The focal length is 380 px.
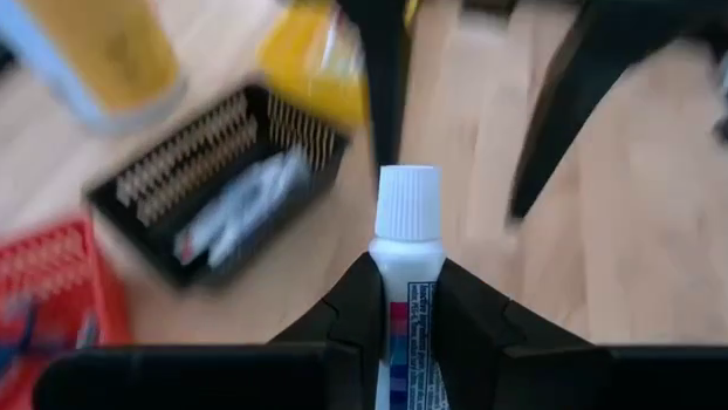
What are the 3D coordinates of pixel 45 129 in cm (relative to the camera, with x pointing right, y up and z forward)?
(-29.2, 6.9, 34.9)

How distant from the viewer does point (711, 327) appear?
253 mm

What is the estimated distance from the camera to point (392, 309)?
0.297ft

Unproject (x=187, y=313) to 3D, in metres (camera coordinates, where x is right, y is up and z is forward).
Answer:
(-0.120, -0.074, 0.258)

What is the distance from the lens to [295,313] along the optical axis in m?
0.26

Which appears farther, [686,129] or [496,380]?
[686,129]

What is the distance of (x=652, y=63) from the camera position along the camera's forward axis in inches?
15.97

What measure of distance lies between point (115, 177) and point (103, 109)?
11.8 centimetres

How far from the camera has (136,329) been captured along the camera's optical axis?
0.25 meters

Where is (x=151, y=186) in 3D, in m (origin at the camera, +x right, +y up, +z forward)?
(-0.153, 0.013, 0.274)

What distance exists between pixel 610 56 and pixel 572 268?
0.677ft

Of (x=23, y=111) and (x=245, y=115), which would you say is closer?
(x=245, y=115)

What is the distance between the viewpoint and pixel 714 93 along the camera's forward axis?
38.2 cm

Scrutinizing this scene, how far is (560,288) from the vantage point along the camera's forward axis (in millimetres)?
268

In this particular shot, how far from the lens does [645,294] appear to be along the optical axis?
0.872 feet

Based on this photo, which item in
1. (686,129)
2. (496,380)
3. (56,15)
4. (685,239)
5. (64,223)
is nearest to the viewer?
(496,380)

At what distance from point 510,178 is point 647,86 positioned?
210 millimetres

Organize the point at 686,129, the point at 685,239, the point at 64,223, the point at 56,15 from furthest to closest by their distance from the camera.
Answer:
the point at 686,129, the point at 685,239, the point at 56,15, the point at 64,223

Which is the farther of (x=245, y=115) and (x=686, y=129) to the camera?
(x=686, y=129)

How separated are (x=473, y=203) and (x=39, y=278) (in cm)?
31.5

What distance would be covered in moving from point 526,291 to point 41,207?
1.244 ft

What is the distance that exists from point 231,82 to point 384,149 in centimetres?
30.7

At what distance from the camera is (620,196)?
312mm
